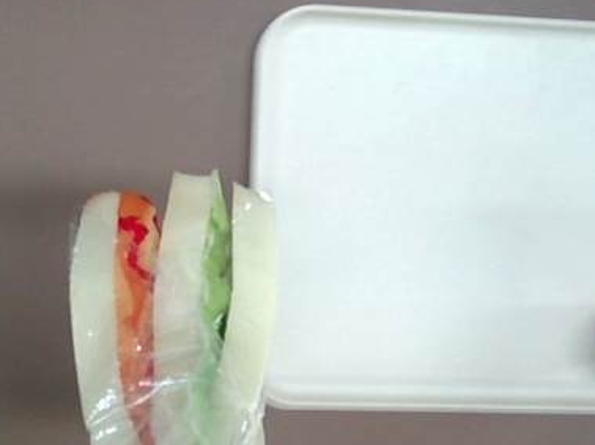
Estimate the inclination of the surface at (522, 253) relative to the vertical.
90 deg
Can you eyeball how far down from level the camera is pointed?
79 deg
